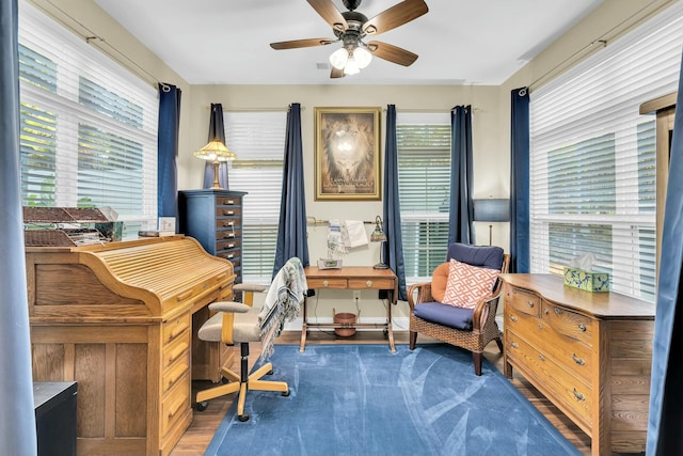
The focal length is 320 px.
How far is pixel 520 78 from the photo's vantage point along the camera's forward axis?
3.33m

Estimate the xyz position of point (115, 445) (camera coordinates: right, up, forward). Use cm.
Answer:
(-118, -114, 167)

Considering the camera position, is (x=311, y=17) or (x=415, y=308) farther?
(x=415, y=308)

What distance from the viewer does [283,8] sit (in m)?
2.34

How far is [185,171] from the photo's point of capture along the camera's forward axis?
3637mm

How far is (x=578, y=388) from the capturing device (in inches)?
71.4

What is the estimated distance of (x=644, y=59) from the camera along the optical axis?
204 cm

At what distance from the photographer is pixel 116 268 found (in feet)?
5.66

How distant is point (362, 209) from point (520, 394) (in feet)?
7.32

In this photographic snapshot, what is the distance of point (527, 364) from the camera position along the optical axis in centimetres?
232

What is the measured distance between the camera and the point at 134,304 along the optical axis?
167 cm

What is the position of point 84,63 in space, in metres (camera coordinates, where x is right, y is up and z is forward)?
(-1.84, 1.18, 2.29)

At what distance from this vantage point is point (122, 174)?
270 centimetres

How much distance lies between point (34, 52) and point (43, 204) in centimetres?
91

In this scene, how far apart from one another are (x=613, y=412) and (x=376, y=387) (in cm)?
140

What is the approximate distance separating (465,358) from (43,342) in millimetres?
3030

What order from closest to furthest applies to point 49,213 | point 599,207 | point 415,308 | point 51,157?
point 49,213 < point 51,157 < point 599,207 < point 415,308

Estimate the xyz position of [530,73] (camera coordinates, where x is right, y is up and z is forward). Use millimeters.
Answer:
(1888, 1542, 3182)

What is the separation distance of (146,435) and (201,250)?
1420 mm

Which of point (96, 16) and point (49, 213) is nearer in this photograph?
point (49, 213)

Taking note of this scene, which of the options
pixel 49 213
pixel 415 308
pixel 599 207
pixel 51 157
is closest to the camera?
pixel 49 213

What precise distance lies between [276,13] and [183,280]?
206cm

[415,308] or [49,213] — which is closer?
[49,213]
